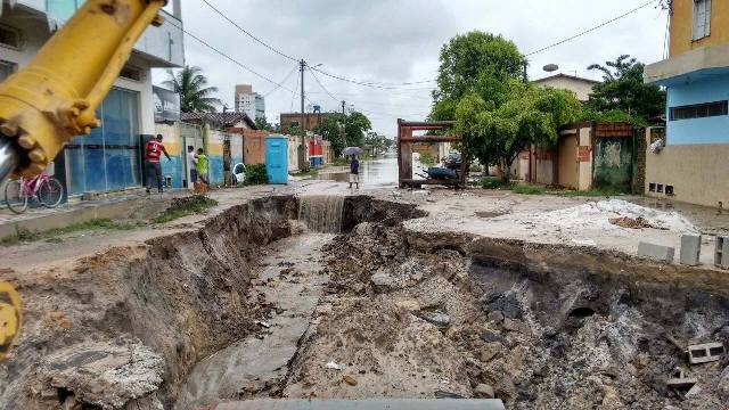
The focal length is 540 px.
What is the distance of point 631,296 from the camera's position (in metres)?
7.75

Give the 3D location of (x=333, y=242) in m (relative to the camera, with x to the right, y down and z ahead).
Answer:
(-1.03, 1.22, 17.58)

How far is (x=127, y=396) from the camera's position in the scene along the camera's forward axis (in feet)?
17.3

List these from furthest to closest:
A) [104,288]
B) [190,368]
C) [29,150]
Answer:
[190,368], [104,288], [29,150]

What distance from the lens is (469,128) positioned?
21016 millimetres

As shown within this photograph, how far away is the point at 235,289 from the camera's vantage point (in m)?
11.7

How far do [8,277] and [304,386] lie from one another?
3.93m

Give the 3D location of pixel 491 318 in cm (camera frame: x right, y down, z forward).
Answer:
(212, 189, 891)

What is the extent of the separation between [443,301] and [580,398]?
3100mm

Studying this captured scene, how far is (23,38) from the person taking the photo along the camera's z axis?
11.8 meters

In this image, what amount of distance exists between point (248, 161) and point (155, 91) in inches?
293

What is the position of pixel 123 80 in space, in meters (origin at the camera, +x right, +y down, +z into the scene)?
(-7.08, -3.67, 15.73)

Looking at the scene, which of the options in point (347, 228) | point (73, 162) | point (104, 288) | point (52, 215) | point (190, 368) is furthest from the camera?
point (347, 228)

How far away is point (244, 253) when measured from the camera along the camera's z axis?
1481cm

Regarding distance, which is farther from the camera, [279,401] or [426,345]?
[426,345]

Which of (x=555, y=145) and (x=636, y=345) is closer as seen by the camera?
(x=636, y=345)

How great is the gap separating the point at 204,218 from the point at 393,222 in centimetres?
564

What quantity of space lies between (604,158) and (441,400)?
16.4m

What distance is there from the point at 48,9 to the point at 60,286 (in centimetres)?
744

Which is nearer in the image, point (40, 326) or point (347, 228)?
point (40, 326)

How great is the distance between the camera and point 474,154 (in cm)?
2161

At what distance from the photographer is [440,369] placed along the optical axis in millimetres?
7602

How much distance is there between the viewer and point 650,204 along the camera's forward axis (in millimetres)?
15227
